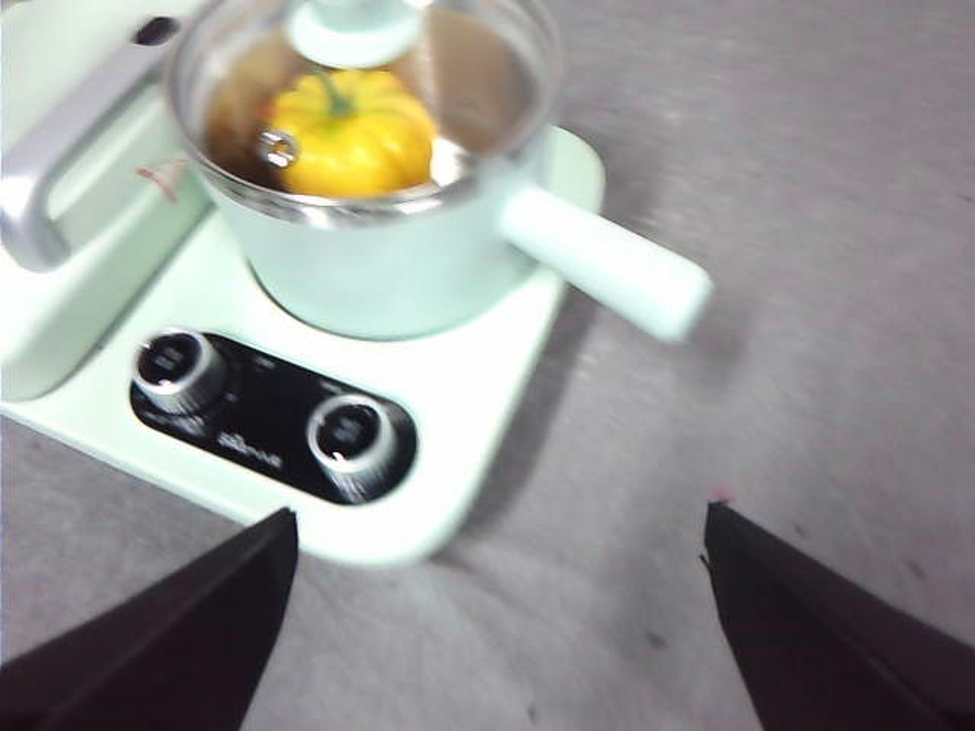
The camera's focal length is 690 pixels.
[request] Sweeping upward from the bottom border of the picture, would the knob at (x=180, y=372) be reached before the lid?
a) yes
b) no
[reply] a
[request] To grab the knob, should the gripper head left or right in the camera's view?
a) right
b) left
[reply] b
